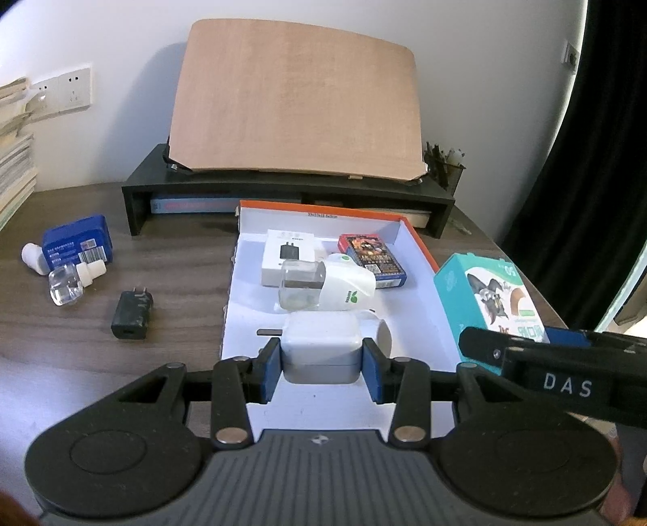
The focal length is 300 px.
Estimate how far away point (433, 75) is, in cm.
49.7
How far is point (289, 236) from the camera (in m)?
0.359
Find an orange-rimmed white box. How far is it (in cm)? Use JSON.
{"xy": [412, 311], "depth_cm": 33.1}
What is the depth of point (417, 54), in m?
0.464
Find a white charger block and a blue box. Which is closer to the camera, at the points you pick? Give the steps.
White charger block: pixel (320, 344), depth ≈ 13.7 cm
Blue box: pixel (84, 240), depth ≈ 26.4 cm
Comparison: 13.7 < 26.4
Closer: white charger block
